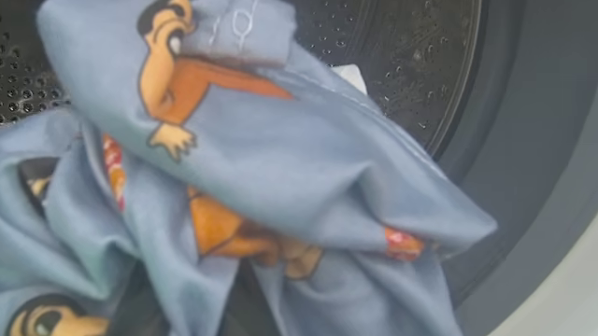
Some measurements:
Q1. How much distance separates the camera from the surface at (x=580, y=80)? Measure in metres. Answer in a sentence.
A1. The surface at (x=580, y=80) appears at a camera distance of 0.164 m.

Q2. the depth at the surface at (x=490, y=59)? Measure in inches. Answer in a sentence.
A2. The surface at (x=490, y=59) has a depth from the camera of 7.3 in.

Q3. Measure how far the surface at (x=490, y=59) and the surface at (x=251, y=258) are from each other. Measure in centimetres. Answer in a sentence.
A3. Measured point to point, the surface at (x=490, y=59) and the surface at (x=251, y=258) are 13.8 cm apart.

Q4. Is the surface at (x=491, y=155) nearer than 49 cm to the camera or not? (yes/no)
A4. yes

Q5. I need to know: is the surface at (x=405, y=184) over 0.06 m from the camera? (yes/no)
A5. yes

